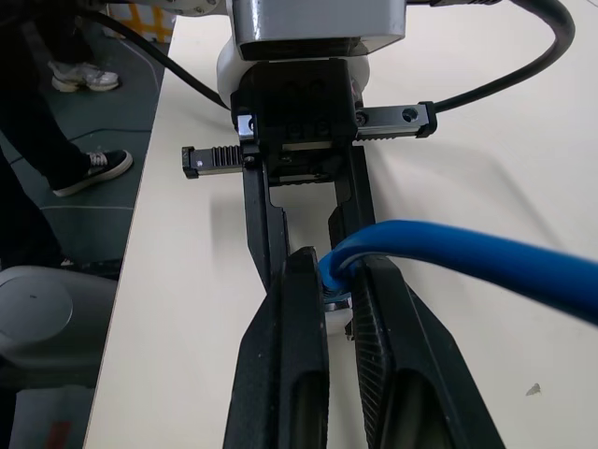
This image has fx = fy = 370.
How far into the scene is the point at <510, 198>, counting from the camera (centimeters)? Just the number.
19.3

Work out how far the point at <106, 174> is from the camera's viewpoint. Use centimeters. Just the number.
110.8

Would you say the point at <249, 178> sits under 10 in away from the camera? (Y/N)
Y

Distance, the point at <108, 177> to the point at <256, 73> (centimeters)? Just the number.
115.0

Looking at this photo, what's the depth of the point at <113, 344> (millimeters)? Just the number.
146

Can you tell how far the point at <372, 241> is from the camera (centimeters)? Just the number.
6.1

